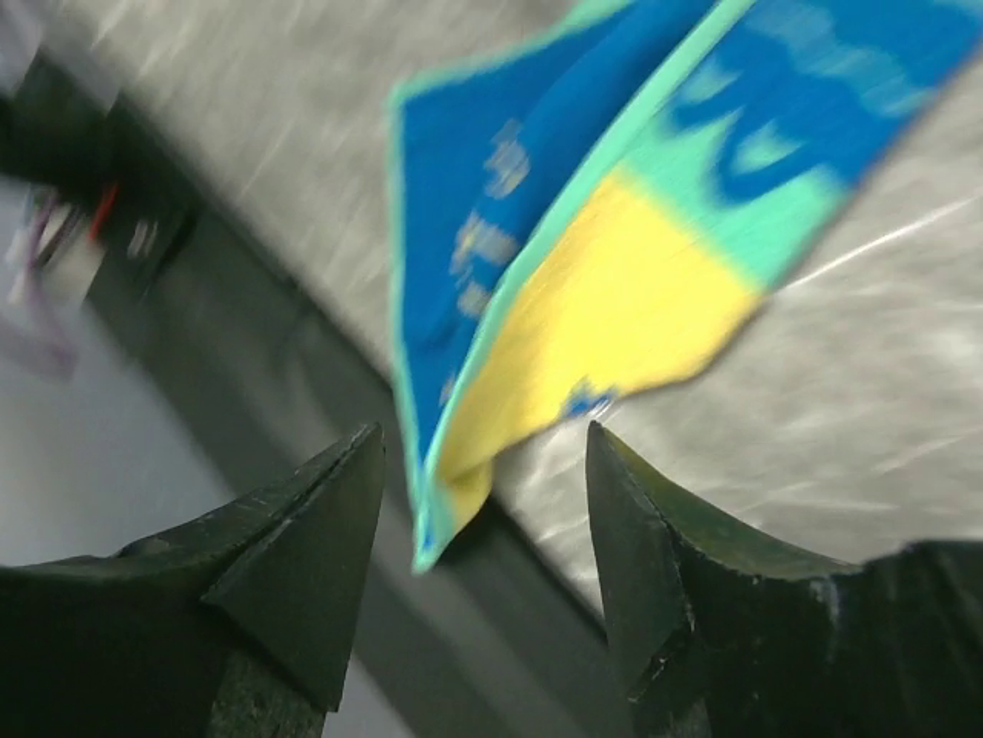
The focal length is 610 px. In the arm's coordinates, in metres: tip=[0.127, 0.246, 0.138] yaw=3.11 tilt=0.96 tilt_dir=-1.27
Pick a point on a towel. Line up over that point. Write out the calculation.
Towel: pixel (608, 191)
Where the gripper would land: (618, 410)
Error right in the image ≈ 0.002 m
Error up in the image ≈ 0.090 m
Image right, in the arm's axes = (cos(yaw), sin(yaw)) = (cos(3.11), sin(3.11)) = (-1.000, 0.032)
Image up, in the arm's axes = (-sin(yaw), cos(yaw)) = (-0.032, -1.000)
Move = error right * image right + error up * image up = 0.002 * (-1.000, 0.032) + 0.090 * (-0.032, -1.000) = (-0.005, -0.090) m
Goal = tip + move = (0.127, 0.246) + (-0.005, -0.090) = (0.122, 0.156) m
Length of the move = sqrt((-0.005)^2 + (-0.090)^2) = 0.090 m
Lined up before moving (within 0.02 m)? 0.090 >= 0.02, so no
